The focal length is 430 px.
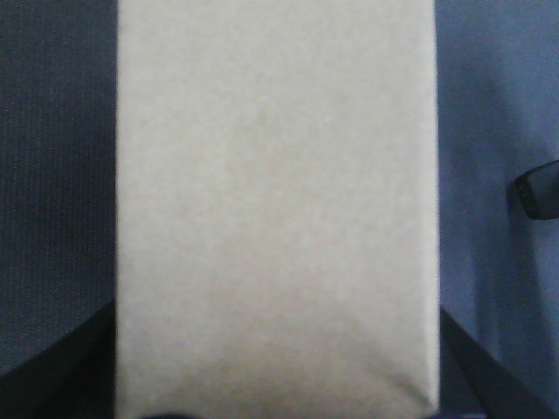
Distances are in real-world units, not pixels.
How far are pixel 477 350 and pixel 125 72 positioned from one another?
0.257 ft

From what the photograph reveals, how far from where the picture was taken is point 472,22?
0.408 m

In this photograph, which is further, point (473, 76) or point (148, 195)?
point (473, 76)

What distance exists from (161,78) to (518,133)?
434 mm

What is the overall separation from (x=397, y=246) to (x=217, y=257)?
0.099ft

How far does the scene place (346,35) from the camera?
7.4cm

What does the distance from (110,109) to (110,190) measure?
1.84 inches

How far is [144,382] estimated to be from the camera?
0.071 meters

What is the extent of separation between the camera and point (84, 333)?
0.078 meters

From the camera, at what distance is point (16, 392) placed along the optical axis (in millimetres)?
62

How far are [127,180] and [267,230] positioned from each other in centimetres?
2.6

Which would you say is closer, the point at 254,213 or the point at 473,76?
the point at 254,213

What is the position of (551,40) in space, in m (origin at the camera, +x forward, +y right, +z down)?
(0.469, 0.304, -0.163)

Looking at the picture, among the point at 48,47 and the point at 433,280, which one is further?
the point at 48,47

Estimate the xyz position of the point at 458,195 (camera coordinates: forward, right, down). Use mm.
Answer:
(374, 163, 4)

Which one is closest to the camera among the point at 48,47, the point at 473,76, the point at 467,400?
the point at 467,400

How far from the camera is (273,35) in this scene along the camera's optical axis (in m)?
0.074

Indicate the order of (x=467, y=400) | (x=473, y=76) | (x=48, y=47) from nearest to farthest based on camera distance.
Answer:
(x=467, y=400) → (x=48, y=47) → (x=473, y=76)

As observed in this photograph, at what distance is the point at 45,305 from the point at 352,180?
8.14 inches

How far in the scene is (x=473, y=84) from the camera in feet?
1.310

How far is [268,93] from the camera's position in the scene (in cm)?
7.4

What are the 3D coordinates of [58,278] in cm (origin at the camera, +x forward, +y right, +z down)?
(22.7, -11.0, 4.5)

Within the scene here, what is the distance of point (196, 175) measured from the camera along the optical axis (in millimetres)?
74
